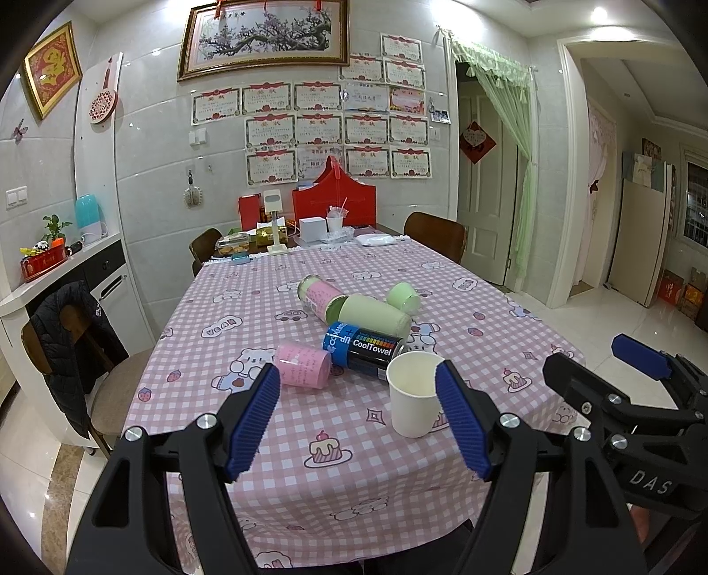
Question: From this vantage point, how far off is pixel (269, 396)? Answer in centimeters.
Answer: That's 10.4 cm.

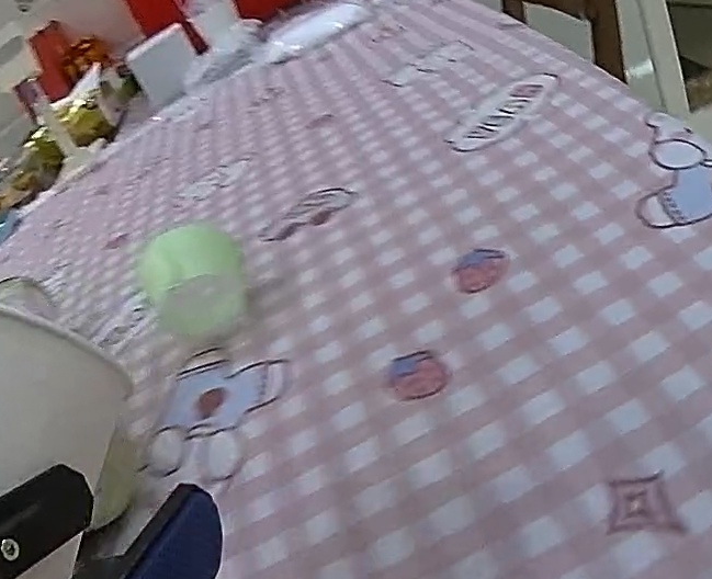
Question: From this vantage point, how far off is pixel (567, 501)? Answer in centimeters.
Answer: That's 21.1 cm.

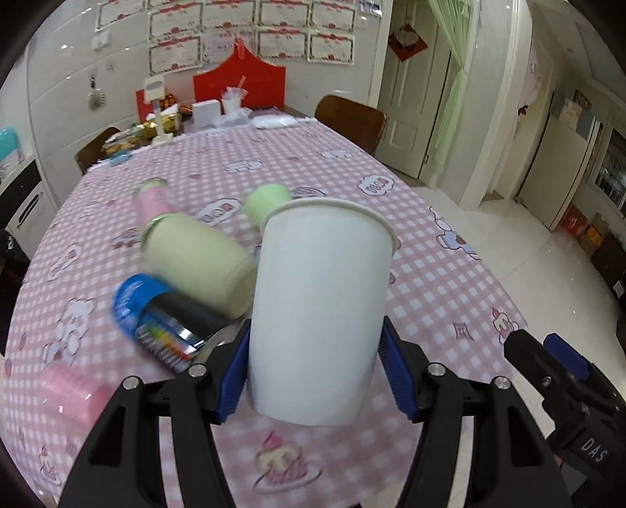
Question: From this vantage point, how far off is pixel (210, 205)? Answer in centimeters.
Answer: That's 35.2 cm.

